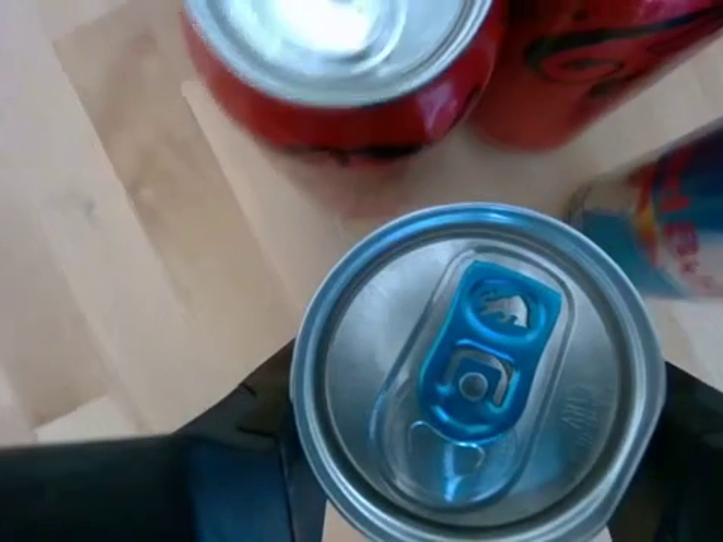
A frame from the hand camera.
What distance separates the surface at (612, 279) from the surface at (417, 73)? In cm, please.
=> 4.8 centimeters
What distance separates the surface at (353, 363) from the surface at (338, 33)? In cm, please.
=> 5.7 centimeters
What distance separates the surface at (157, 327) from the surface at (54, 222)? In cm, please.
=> 7.3 centimeters
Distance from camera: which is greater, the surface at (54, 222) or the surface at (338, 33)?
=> The surface at (54, 222)
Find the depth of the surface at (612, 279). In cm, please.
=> 7.2 centimeters
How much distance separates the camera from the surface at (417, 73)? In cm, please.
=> 8.5 centimeters
